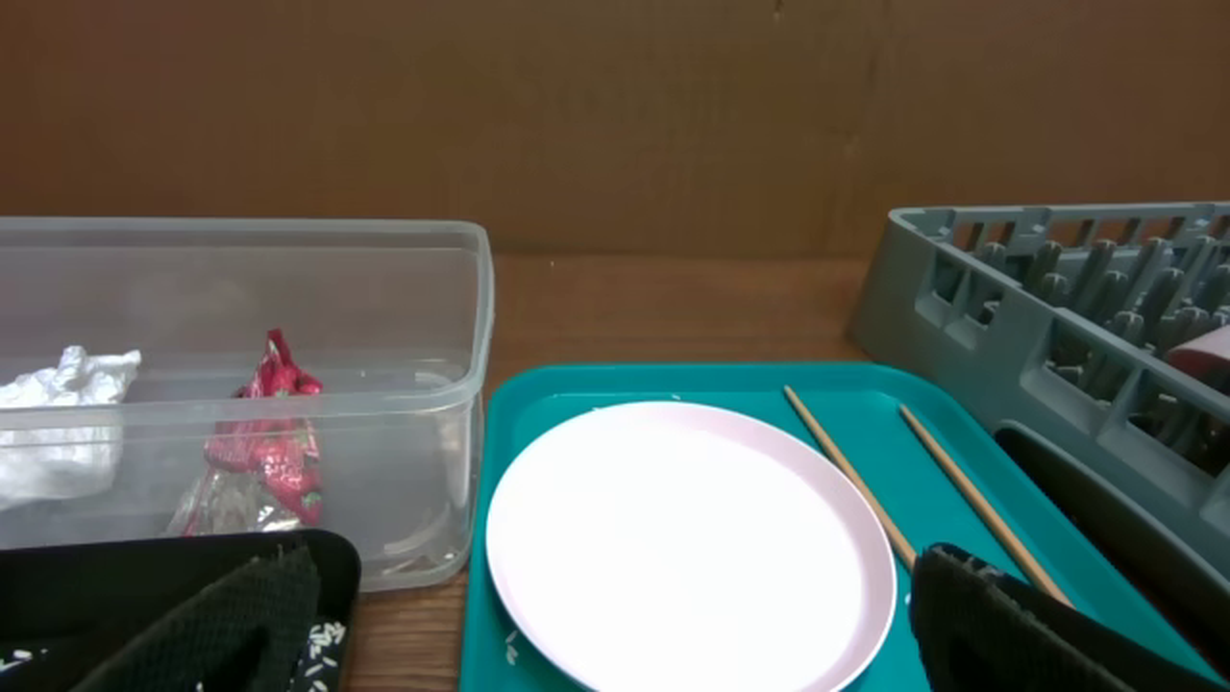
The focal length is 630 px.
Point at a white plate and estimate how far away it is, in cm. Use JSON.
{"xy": [694, 569], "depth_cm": 29.1}
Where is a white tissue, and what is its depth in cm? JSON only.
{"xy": [58, 462], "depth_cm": 21.8}
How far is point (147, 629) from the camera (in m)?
0.063
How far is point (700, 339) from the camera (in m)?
0.493
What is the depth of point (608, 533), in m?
0.305
